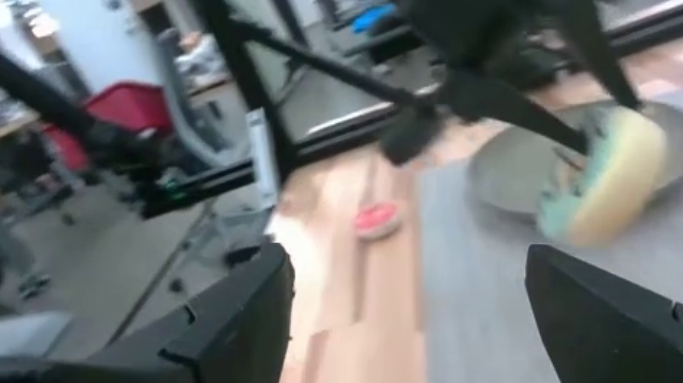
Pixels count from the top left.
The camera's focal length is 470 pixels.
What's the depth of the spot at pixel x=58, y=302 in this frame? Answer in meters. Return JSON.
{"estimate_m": 2.807}
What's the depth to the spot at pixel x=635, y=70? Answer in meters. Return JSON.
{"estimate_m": 0.558}
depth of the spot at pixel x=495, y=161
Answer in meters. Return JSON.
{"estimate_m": 0.470}
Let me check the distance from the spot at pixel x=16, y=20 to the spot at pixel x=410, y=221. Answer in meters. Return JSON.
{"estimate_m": 4.928}
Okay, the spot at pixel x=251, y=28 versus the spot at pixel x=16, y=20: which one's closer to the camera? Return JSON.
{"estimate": "spot at pixel x=251, y=28"}
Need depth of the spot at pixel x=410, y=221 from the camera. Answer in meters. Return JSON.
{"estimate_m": 0.467}
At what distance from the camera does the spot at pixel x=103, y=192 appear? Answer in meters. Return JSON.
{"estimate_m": 4.611}
